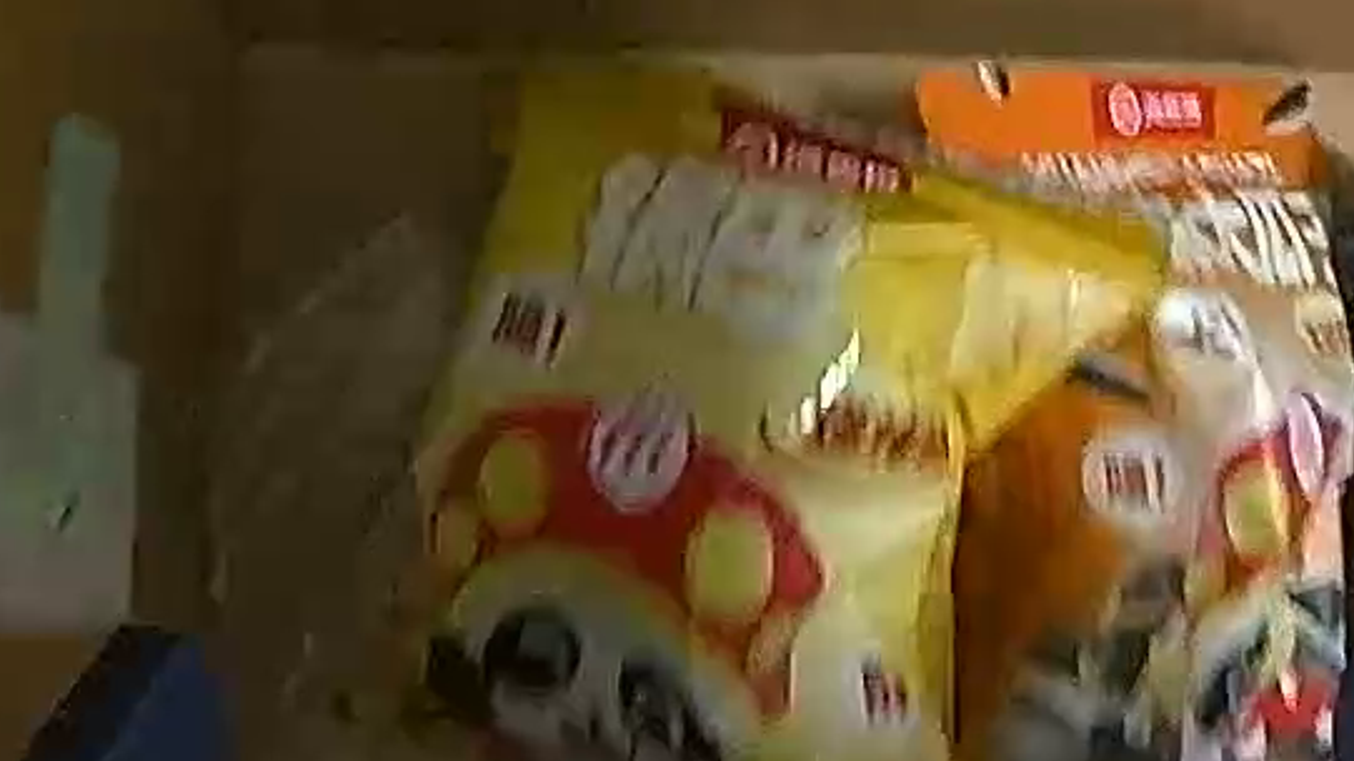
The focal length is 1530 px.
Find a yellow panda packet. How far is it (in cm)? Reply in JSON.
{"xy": [739, 359], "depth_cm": 15.1}
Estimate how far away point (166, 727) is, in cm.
9.8
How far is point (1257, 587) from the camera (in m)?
0.16
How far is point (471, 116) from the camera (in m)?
0.20
